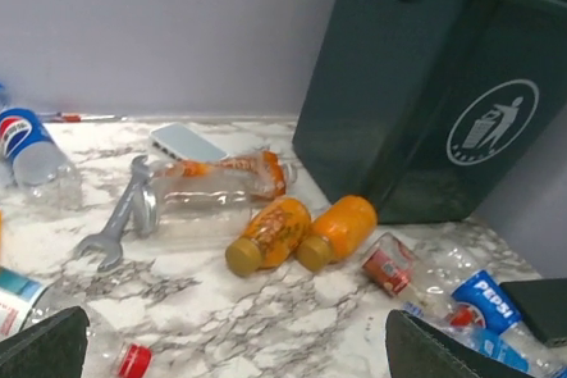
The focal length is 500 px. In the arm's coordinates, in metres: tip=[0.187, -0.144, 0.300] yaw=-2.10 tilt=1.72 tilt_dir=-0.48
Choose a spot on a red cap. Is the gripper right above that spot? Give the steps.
Red cap: pixel (133, 367)
Where the gripper would land: below the image
Offset right in the image ~ -0.028 m
Offset up in the image ~ 0.159 m
Image right, in the arm's axes = (cos(yaw), sin(yaw)) = (cos(-2.10), sin(-2.10)) = (-0.505, -0.863)
Image up, in the arm's axes = (-sin(yaw), cos(yaw)) = (0.863, -0.505)
Move = offset right * image right + offset up * image up = -0.028 * (-0.505, -0.863) + 0.159 * (0.863, -0.505) = (0.151, -0.056) m
Goal = tip + move = (0.187, -0.144) + (0.151, -0.056) = (0.338, -0.200) m
Length of the move = sqrt(0.151**2 + (-0.056)**2) = 0.161 m
Lined up (within 0.02 m)? 0.161 >= 0.02, so no
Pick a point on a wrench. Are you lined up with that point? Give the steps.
Wrench: pixel (105, 241)
Where the gripper would land: below the image
Offset right in the image ~ -0.090 m
Offset up in the image ~ 0.330 m
Image right, in the arm's axes = (cos(yaw), sin(yaw)) = (cos(-2.10), sin(-2.10)) = (-0.505, -0.863)
Image up, in the arm's axes = (-sin(yaw), cos(yaw)) = (0.863, -0.505)
Move = offset right * image right + offset up * image up = -0.090 * (-0.505, -0.863) + 0.330 * (0.863, -0.505) = (0.330, -0.089) m
Goal = tip + move = (0.187, -0.144) + (0.330, -0.089) = (0.517, -0.233) m
Length of the move = sqrt(0.330**2 + (-0.089)**2) = 0.342 m
Lined up (within 0.02 m)? 0.342 >= 0.02, so no
